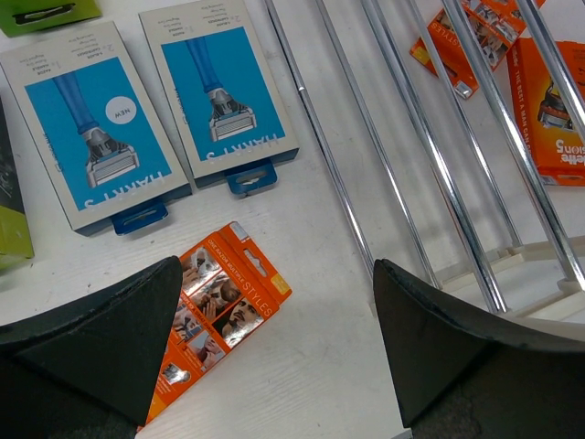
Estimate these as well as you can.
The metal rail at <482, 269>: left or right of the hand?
Right
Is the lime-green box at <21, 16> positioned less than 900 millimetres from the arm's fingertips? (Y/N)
Y
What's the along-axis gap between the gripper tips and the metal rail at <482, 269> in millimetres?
34 millimetres
